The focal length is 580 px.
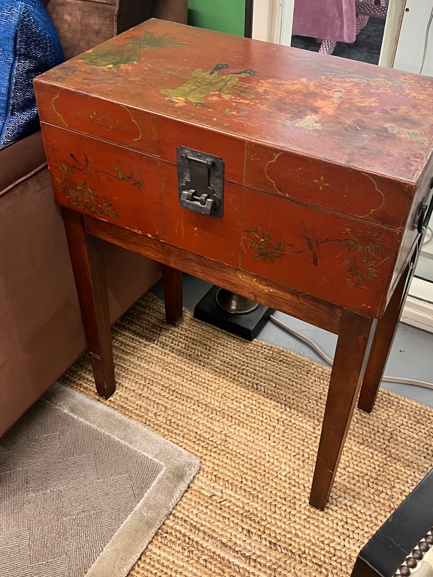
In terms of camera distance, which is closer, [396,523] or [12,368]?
[396,523]

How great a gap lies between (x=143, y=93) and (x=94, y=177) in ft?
0.53

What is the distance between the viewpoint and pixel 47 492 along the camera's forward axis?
114cm

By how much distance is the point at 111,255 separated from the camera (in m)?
1.18

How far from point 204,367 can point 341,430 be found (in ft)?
1.61

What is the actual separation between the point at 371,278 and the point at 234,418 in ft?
2.05

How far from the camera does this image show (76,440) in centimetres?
122

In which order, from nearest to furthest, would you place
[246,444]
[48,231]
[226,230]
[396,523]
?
[396,523] → [226,230] → [48,231] → [246,444]

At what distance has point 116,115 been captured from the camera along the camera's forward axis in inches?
31.4

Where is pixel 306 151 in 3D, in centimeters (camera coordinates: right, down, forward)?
(11, -17, 69)

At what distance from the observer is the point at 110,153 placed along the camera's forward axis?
2.78 ft

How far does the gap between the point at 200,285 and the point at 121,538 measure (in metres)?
0.71

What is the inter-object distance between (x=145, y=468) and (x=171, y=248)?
49 cm

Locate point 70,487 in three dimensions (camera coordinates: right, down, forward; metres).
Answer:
(-0.28, 0.38, 1.15)

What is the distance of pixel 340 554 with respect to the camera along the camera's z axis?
3.44 ft

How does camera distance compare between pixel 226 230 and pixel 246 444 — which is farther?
pixel 246 444

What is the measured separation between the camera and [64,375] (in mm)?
1351

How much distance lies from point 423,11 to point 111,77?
2.16 feet

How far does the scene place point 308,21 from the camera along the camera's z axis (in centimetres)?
132

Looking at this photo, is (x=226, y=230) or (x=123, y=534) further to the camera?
(x=123, y=534)

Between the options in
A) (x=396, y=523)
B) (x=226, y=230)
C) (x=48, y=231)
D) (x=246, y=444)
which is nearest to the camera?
(x=396, y=523)

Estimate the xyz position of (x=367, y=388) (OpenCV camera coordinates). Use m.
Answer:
(0.32, 0.21, 1.24)

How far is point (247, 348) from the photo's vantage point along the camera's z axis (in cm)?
141
